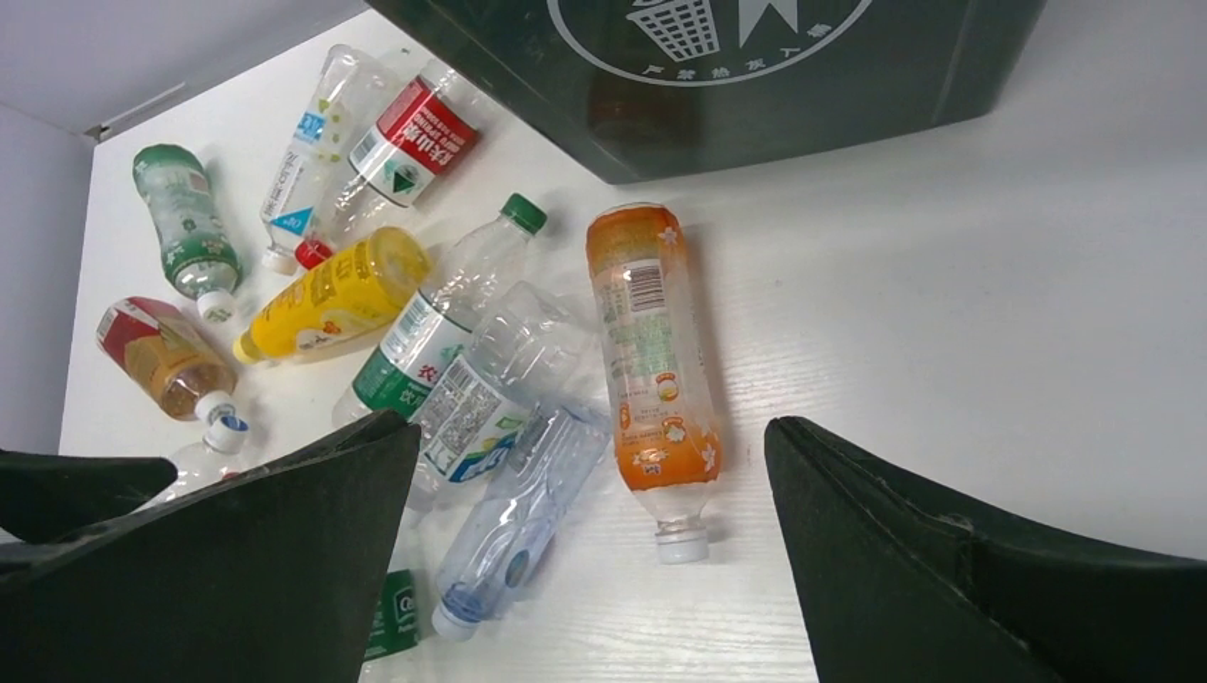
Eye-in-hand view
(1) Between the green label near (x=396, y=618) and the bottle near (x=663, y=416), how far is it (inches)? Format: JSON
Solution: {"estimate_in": 10.2}
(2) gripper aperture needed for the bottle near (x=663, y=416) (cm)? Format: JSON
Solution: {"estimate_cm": 5.9}
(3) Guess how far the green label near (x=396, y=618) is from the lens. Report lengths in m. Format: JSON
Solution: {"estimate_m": 0.444}
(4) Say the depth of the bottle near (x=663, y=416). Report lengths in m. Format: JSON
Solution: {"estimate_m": 0.357}
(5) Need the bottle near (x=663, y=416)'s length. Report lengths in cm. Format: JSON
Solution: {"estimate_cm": 21.8}
